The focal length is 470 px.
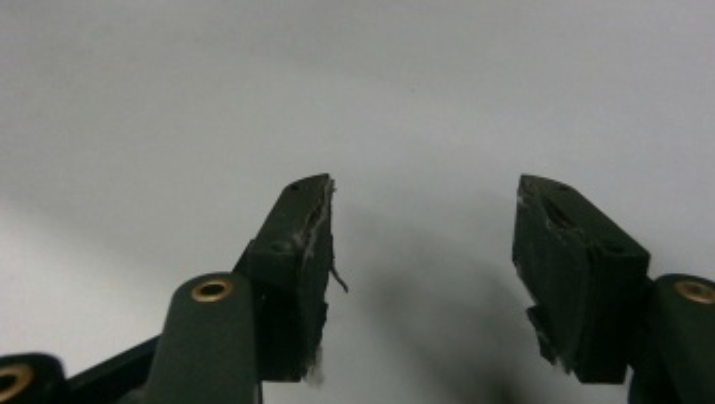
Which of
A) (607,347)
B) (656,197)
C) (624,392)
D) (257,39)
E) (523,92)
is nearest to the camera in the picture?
(607,347)

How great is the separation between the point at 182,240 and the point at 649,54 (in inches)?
6.45

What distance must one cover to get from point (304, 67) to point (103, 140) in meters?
0.08

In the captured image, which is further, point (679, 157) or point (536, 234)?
point (679, 157)

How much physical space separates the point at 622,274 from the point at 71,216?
0.17 m

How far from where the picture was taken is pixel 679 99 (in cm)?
13.4

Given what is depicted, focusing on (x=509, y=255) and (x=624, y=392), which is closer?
(x=624, y=392)

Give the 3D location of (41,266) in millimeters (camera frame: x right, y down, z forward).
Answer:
(-103, 21, 158)

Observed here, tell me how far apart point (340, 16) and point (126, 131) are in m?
0.10

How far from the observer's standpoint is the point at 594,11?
16.2 centimetres

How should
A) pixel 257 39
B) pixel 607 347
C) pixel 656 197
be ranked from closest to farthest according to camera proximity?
1. pixel 607 347
2. pixel 656 197
3. pixel 257 39

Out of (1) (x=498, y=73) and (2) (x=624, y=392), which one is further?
(1) (x=498, y=73)

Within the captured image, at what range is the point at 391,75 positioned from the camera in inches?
6.62

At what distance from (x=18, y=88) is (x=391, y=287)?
208 mm

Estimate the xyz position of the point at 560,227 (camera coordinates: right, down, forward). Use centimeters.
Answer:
(3.4, 0.4, 7.6)

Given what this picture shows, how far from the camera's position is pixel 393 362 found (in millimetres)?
114

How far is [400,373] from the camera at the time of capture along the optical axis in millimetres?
112

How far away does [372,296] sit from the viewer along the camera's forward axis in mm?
125

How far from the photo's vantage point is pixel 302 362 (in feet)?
0.24

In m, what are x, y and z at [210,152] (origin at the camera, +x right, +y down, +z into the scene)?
(-0.052, -0.018, 0.169)

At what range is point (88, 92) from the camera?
0.21m

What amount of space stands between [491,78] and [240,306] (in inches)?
4.91

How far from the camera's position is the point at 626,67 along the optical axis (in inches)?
5.73
